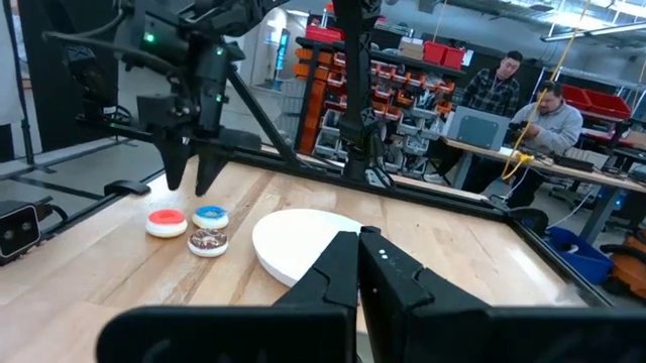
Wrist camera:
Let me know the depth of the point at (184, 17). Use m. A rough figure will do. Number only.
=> 0.4
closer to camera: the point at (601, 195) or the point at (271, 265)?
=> point at (271, 265)
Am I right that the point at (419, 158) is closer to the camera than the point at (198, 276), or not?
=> no
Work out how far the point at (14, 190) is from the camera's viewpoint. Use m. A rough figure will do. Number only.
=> 1.8
